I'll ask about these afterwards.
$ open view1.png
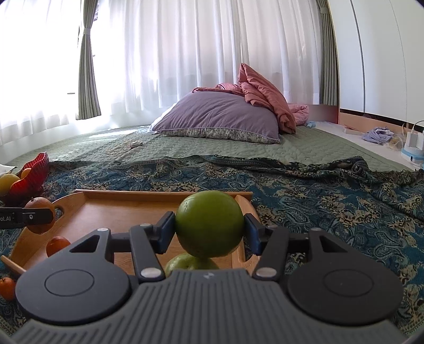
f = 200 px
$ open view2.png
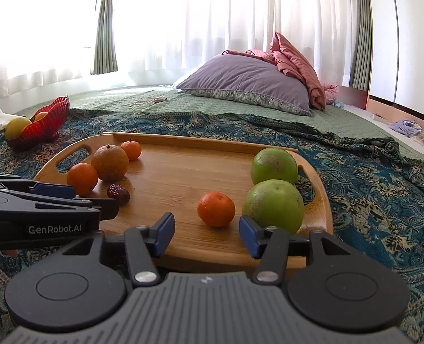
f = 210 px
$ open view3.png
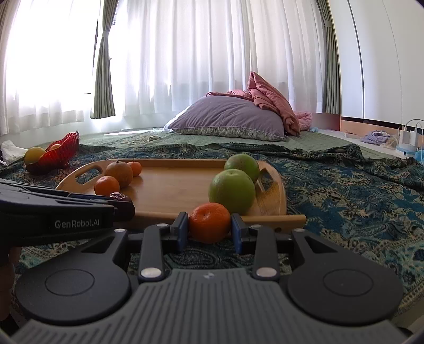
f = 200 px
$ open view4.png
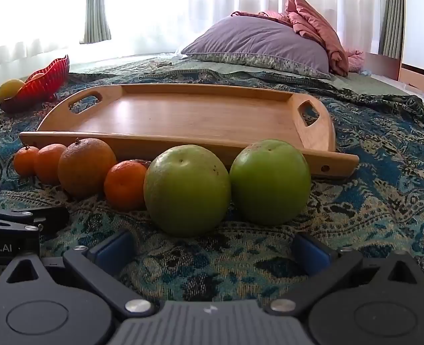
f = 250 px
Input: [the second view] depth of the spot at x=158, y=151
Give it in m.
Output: 0.347
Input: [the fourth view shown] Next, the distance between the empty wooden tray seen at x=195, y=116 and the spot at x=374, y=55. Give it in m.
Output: 1.765
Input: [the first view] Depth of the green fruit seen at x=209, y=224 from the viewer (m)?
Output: 0.109
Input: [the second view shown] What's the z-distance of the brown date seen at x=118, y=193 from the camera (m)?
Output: 0.208
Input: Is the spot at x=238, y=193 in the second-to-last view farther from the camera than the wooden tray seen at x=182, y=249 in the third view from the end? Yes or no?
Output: Yes.
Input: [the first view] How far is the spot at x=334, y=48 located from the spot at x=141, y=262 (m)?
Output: 1.922
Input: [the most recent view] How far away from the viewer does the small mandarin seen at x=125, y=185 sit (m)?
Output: 0.163
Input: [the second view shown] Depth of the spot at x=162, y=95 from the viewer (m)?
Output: 1.060
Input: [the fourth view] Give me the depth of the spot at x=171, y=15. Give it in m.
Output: 1.521
